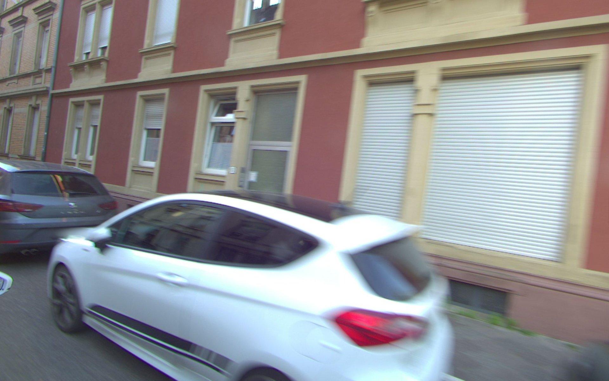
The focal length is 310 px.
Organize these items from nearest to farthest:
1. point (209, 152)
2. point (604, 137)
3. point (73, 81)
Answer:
1. point (604, 137)
2. point (209, 152)
3. point (73, 81)

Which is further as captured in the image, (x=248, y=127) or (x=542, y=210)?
(x=248, y=127)

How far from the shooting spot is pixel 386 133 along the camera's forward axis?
559 centimetres

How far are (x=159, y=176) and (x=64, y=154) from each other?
19.0 ft

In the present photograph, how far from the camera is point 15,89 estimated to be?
14385 millimetres

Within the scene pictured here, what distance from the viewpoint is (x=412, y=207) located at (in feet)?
16.7

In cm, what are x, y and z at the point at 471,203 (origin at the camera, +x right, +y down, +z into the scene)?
(256, 7, 485)

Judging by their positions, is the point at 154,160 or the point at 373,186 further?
the point at 154,160

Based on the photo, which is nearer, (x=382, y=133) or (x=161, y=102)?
(x=382, y=133)

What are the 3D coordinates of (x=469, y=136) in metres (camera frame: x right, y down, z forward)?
(2.58, -0.95, 4.92)

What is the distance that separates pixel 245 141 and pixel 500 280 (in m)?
5.47

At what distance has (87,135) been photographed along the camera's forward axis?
1101 centimetres

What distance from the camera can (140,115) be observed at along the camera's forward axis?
30.4 feet

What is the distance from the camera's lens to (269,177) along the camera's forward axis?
803cm

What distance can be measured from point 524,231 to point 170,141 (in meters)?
8.01

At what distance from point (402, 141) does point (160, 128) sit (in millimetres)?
6574

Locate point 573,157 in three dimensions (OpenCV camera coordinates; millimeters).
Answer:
(3600, -535, 4202)

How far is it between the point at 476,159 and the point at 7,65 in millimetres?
20652

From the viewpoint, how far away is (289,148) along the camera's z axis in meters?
6.63

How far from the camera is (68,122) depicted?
11465 millimetres

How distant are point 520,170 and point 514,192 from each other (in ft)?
1.02

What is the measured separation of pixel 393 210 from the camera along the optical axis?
5434 mm

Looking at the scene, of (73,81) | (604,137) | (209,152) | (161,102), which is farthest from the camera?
(73,81)
